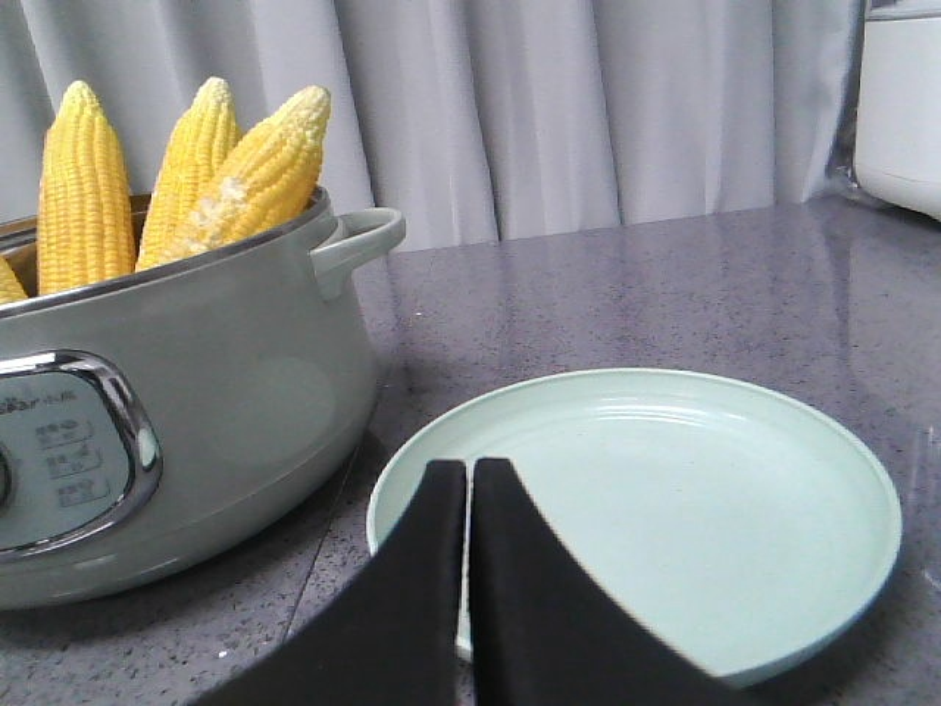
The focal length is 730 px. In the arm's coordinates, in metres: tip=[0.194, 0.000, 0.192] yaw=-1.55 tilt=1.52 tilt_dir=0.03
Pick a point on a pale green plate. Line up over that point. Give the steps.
Pale green plate: pixel (737, 521)
Spot straight below the gripper: below the picture
Offset right in the picture ≈ 0.095 m
Offset up in the picture ≈ 0.136 m
Picture right, in the arm's axes = (cos(yaw), sin(yaw)) = (cos(-1.55), sin(-1.55)) = (0.021, -1.000)
Picture up, in the arm's axes = (-sin(yaw), cos(yaw)) = (1.000, 0.021)
Move = offset right · picture right + offset up · picture up = 0.095 · (0.021, -1.000) + 0.136 · (1.000, 0.021) = (0.138, -0.092) m
New position = tip + move = (0.194, 0.000) + (0.138, -0.092) = (0.332, -0.092) m
Length of the move = √(0.138² + (-0.092)²) = 0.166 m
Lined up before the move (within 0.02 m)? 0.166 ≥ 0.02, so no
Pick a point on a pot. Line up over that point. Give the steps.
Pot: pixel (181, 397)
Spot straight below the gripper: below the picture
Offset right in the picture ≈ -0.112 m
Offset up in the picture ≈ 0.145 m
Picture right, in the arm's axes = (cos(yaw), sin(yaw)) = (cos(-1.55), sin(-1.55)) = (0.021, -1.000)
Picture up, in the arm's axes = (-sin(yaw), cos(yaw)) = (1.000, 0.021)
Move = offset right · picture right + offset up · picture up = -0.112 · (0.021, -1.000) + 0.145 · (1.000, 0.021) = (0.143, 0.115) m
New position = tip + move = (0.194, 0.000) + (0.143, 0.115) = (0.337, 0.115) m
Length of the move = √(0.143² + 0.115²) = 0.184 m
Lined up before the move (within 0.02 m)? 0.184 ≥ 0.02, so no
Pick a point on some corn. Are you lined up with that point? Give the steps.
Corn: pixel (83, 224)
Spot straight below the gripper: below the picture
Offset right in the picture ≈ -0.210 m
Offset up in the picture ≈ 0.294 m
Picture right, in the arm's axes = (cos(yaw), sin(yaw)) = (cos(-1.55), sin(-1.55)) = (0.021, -1.000)
Picture up, in the arm's axes = (-sin(yaw), cos(yaw)) = (1.000, 0.021)
Move = offset right · picture right + offset up · picture up = -0.210 · (0.021, -1.000) + 0.294 · (1.000, 0.021) = (0.290, 0.216) m
New position = tip + move = (0.194, 0.000) + (0.290, 0.216) = (0.484, 0.216) m
Length of the move = √(0.290² + 0.216²) = 0.362 m
Lined up (within 0.02 m)? 0.362 ≥ 0.02, so no
